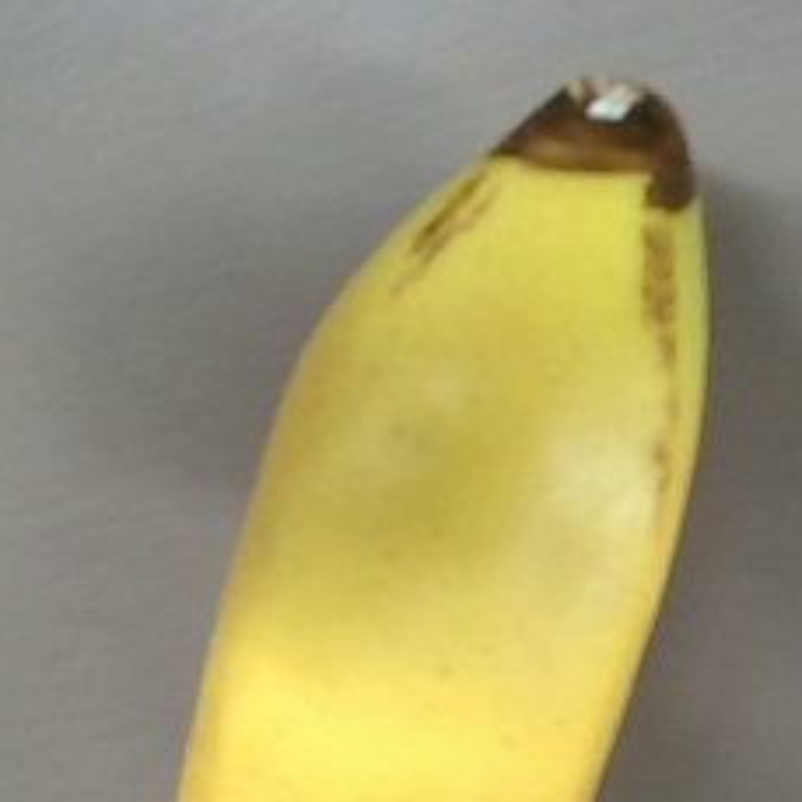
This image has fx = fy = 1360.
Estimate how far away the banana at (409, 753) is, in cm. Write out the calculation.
Real size ≈ 3.4 cm
Endpoints: (199, 698), (589, 800)
Apparent size = √((589 - 199)² + (800 - 698)²) = 403 px
Distance = focal length × real size / apparent size = 1360 × 3.4 / 403 = 11.5 cm
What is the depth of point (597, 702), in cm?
11.2
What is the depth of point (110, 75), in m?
0.14
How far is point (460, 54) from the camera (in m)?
0.14
